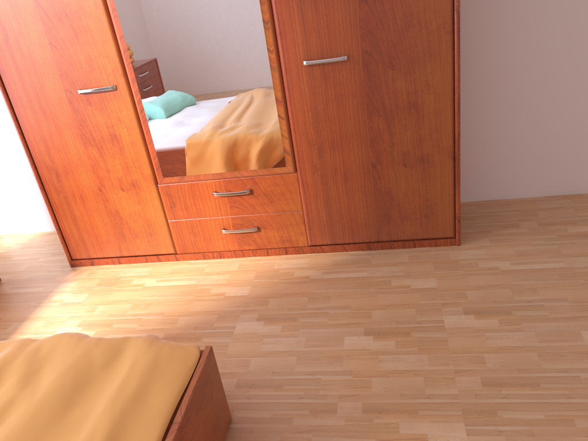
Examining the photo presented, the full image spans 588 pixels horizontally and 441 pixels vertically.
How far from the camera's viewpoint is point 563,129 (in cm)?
251

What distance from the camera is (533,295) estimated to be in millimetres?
1965

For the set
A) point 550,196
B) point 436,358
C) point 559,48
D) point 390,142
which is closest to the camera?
point 436,358

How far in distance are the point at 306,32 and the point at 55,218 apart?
62.5 inches

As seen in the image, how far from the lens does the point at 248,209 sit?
96.1 inches

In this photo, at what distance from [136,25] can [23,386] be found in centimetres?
145

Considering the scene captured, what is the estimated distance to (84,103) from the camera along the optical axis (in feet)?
7.54

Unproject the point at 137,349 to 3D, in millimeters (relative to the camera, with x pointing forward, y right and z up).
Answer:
(1482, -456, -377)

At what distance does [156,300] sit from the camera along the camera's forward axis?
2.33m

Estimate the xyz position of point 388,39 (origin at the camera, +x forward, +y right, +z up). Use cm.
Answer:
(200, 37, 71)

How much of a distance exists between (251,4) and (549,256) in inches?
63.9

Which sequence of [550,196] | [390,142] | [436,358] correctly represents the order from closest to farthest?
[436,358] → [390,142] → [550,196]

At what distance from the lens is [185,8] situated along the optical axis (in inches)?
80.6

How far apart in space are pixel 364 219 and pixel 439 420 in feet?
3.46

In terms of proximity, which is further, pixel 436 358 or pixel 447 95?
pixel 447 95

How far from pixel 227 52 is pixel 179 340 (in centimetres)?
119

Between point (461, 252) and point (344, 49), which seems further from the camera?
point (461, 252)

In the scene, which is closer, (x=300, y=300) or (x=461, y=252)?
(x=300, y=300)

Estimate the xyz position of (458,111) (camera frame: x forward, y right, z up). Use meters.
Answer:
(2.08, 0.67, 0.45)

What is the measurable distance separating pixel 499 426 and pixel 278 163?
136 cm

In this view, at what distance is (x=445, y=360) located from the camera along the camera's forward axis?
1.73m

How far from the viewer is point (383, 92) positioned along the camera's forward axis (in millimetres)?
2094

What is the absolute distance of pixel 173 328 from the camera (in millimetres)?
2111
